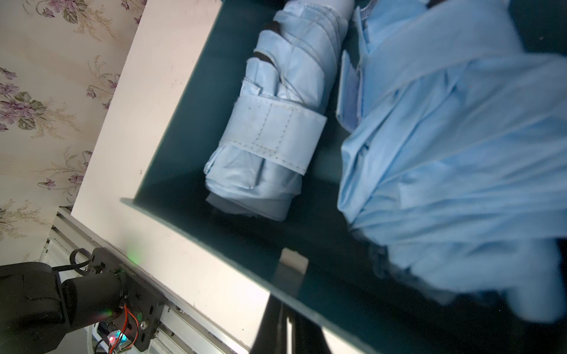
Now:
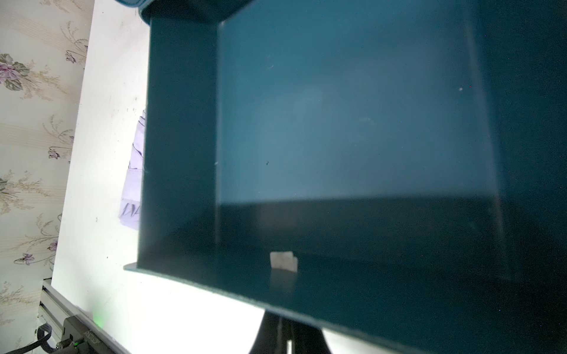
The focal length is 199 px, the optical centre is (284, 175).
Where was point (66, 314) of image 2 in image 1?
[91, 244]
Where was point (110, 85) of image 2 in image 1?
[174, 54]
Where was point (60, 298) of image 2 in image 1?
[83, 228]
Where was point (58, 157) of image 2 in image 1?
[94, 96]
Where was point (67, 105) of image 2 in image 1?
[112, 49]
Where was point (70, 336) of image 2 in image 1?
[101, 264]
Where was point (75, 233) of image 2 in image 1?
[109, 176]
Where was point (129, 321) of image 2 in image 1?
[171, 265]
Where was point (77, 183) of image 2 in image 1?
[117, 131]
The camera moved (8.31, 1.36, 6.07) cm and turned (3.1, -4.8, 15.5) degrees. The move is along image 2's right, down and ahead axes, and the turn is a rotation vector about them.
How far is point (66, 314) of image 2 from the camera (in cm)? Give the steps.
Same point in image 1: (91, 244)
Lens distortion: small, but non-square pixels can throw off triangulation
Depth ≈ 32.7 cm
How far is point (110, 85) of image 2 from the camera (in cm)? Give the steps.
Same point in image 1: (174, 54)
Lens distortion: small, but non-square pixels can throw off triangulation
Depth ≈ 35.9 cm
